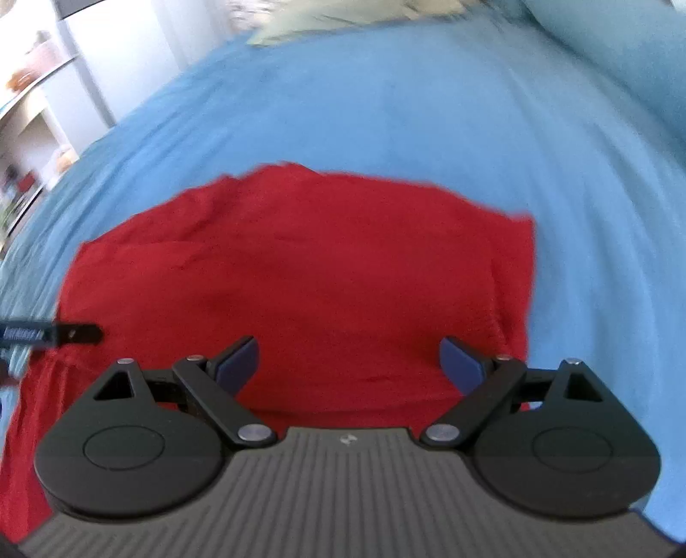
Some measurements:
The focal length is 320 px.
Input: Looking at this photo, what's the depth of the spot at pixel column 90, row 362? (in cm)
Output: 16.0
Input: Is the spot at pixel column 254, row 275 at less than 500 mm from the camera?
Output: yes
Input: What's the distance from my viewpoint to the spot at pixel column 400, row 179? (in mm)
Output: 235
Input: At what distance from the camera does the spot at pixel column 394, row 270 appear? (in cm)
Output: 17.9
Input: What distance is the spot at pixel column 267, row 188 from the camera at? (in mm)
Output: 252
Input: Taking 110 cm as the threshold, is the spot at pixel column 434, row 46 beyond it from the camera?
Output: no
